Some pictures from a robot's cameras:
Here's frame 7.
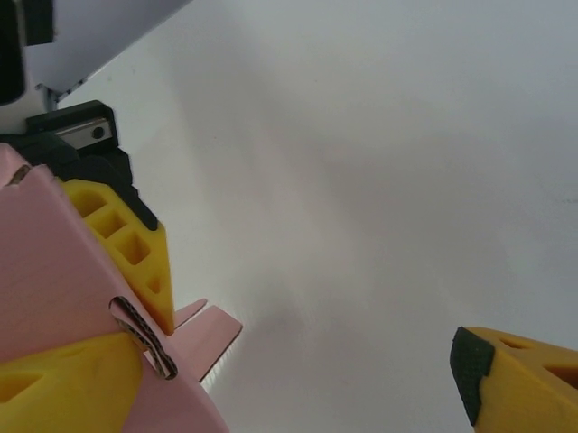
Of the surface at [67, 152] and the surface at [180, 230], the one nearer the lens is the surface at [67, 152].
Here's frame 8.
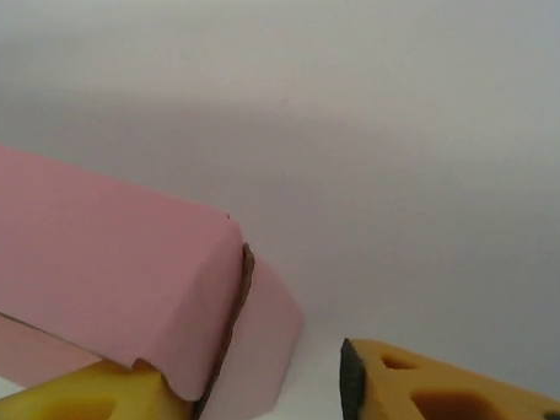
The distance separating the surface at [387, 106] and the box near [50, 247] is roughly 161 millimeters.
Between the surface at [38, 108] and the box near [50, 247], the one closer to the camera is the box near [50, 247].
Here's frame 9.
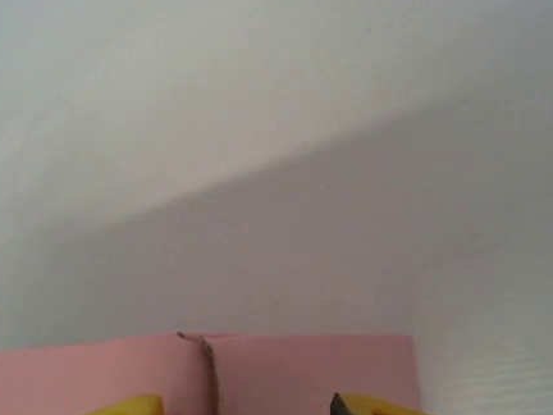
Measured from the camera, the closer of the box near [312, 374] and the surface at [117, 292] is the box near [312, 374].
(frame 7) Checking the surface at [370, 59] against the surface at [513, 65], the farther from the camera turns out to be the surface at [370, 59].
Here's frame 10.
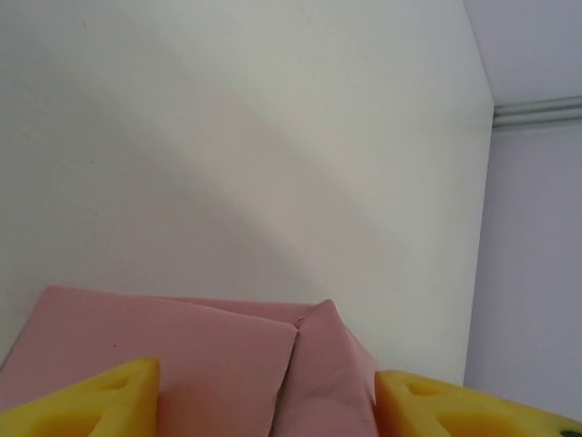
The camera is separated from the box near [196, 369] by 96 millimeters.
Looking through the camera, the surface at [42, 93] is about 135 millimeters away.
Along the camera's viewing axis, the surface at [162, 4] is 173 millimeters out.
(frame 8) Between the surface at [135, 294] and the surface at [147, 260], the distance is 6 millimeters.
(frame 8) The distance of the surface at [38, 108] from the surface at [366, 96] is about 168 millimeters.
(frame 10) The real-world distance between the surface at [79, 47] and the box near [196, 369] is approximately 118 millimeters.
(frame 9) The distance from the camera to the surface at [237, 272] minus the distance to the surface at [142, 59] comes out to -59 millimeters.
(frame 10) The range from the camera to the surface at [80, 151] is 146 millimeters.
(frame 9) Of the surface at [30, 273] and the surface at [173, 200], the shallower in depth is the surface at [173, 200].
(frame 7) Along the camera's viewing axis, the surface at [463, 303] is 245 millimeters out.
